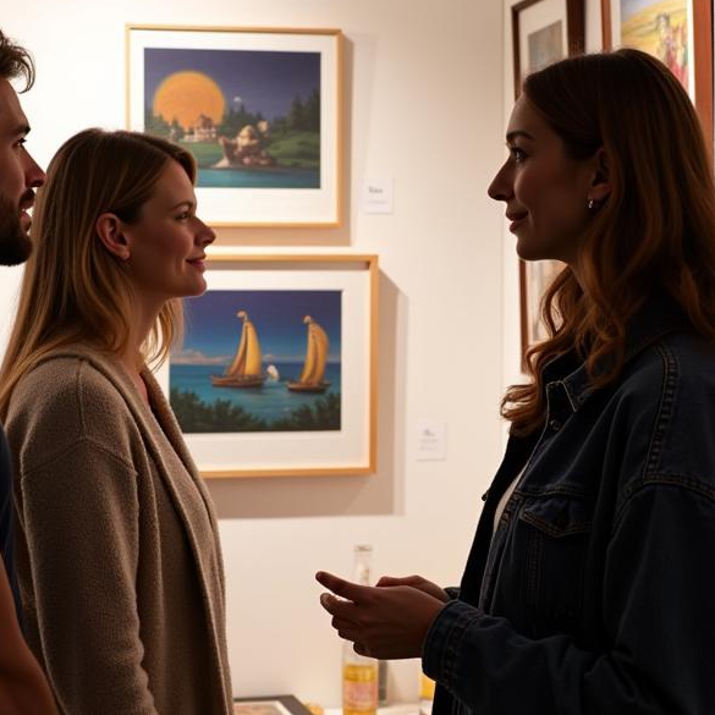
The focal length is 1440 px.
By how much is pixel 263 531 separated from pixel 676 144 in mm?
2018

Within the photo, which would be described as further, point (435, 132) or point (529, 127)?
point (435, 132)

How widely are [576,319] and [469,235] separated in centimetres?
183

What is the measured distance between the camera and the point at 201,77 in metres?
3.27

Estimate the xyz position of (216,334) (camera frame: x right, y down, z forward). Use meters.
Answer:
(-0.32, -0.05, 3.27)

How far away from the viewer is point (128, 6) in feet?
10.7

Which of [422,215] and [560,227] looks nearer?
[560,227]

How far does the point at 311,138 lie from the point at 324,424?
66 cm

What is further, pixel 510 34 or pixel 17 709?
pixel 510 34

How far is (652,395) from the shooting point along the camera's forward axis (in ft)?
4.41

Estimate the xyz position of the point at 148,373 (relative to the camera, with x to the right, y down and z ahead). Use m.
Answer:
(-0.29, 0.02, 2.01)

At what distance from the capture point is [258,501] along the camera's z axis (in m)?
3.33

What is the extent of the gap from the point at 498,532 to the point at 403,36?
209cm

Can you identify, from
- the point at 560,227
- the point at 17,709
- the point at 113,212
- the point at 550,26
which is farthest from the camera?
the point at 550,26

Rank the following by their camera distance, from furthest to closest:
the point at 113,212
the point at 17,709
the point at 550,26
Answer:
the point at 550,26 → the point at 113,212 → the point at 17,709

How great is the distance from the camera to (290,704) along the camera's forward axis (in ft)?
10.6

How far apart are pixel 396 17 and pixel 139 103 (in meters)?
0.64

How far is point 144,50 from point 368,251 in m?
0.68

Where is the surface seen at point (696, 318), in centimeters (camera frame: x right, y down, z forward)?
(33, -4, 141)

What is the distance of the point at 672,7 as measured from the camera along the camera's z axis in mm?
2525

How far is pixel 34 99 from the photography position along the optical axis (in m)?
3.21

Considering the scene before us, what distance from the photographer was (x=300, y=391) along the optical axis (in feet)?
10.9

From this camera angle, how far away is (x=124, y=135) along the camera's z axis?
76.5 inches
